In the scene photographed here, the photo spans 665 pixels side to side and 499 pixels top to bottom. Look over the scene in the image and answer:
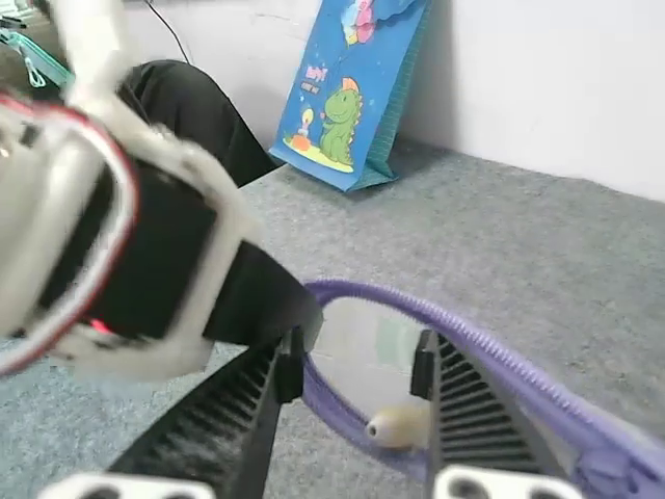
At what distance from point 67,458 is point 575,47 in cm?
56.2

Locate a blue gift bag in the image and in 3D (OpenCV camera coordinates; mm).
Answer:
(353, 94), at (14, -212, 638)

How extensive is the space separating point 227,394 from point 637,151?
0.481 metres

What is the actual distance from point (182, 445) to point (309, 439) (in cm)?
25.4

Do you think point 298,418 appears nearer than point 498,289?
Yes

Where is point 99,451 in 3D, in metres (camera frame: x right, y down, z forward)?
(-0.179, 0.148, 0.345)

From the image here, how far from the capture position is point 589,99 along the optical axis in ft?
1.521

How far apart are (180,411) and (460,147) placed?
59.5cm

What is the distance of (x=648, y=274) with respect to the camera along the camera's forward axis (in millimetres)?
372

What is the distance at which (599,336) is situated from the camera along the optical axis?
33.6cm

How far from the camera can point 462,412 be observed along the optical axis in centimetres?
9.8

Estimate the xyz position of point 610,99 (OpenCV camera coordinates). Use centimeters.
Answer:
(25.4, -14.3, 44.7)

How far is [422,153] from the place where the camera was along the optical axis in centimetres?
62.4

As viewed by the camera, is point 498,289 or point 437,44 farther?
point 437,44

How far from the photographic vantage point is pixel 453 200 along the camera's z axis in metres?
0.515

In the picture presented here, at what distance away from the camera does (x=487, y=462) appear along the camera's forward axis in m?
0.084

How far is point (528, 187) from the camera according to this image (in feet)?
1.657

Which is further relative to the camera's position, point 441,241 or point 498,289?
point 441,241
